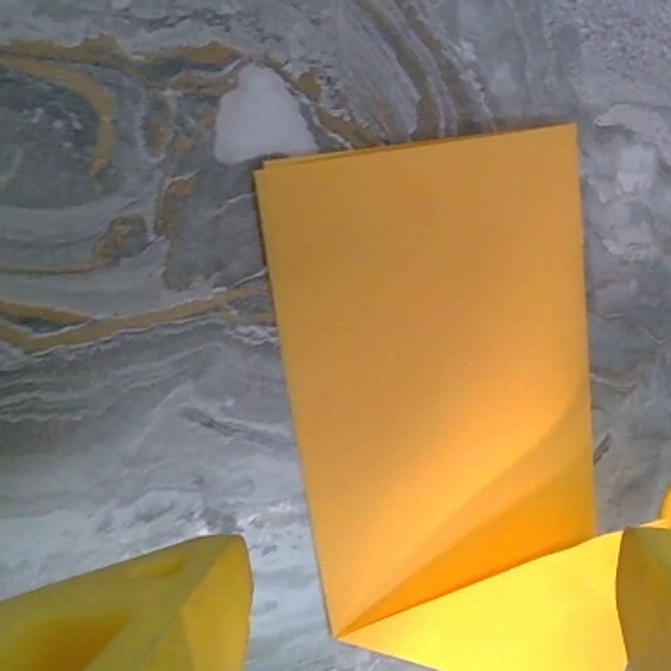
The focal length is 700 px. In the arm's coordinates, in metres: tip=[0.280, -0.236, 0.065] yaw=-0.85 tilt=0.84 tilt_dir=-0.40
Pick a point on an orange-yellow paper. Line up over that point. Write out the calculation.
Orange-yellow paper: at (424, 262)
Where the gripper would land: (233, 472)
Gap right in the picture ≈ 0.049 m
Gap up in the picture ≈ 0.037 m
Picture right, in the arm's axes = (cos(yaw), sin(yaw)) = (cos(-0.85), sin(-0.85)) = (0.660, -0.751)
Picture up, in the arm's axes = (-sin(yaw), cos(yaw)) = (0.751, 0.660)
Move = gap right × picture right + gap up × picture up = 0.049 × (0.660, -0.751) + 0.037 × (0.751, 0.660) = (0.060, -0.012) m
Goal = tip + move = (0.280, -0.236) + (0.060, -0.012) = (0.340, -0.248) m
Length of the move = √(0.060² + (-0.012)²) = 0.061 m
Lined up already (within 0.02 m)? 0.061 ≥ 0.02, so no
